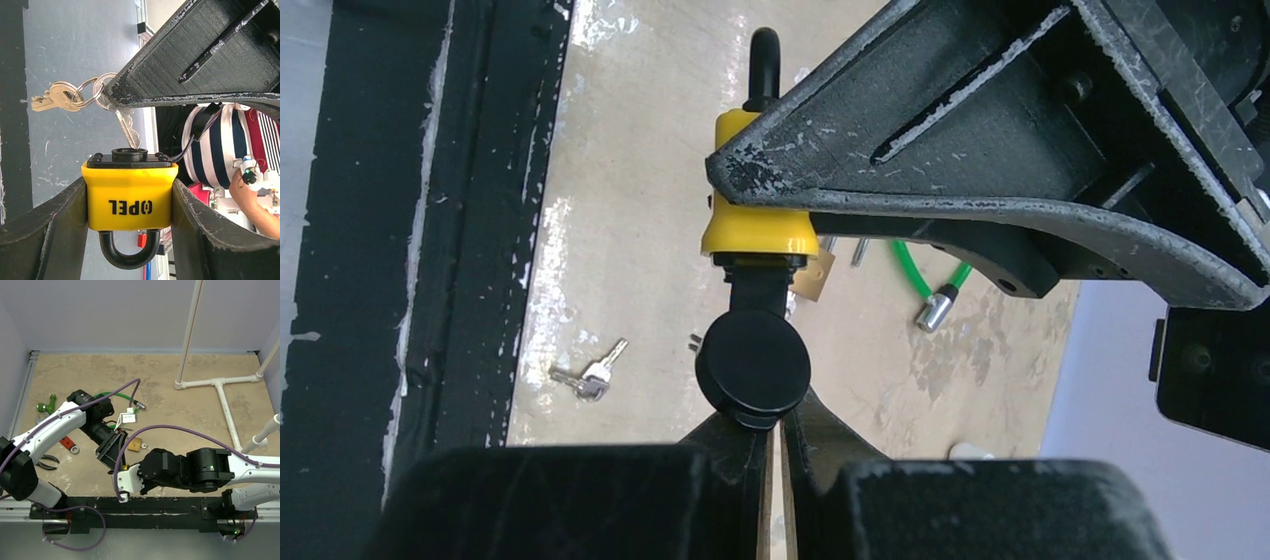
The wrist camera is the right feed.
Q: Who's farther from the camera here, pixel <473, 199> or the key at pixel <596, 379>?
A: the key at pixel <596, 379>
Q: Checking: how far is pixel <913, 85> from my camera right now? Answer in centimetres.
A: 11.3 centimeters
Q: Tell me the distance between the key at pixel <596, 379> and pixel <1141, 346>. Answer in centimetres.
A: 69.6 centimeters
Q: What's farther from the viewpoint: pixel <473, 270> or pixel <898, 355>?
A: pixel <898, 355>
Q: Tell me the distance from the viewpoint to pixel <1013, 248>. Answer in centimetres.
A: 17.5 centimeters
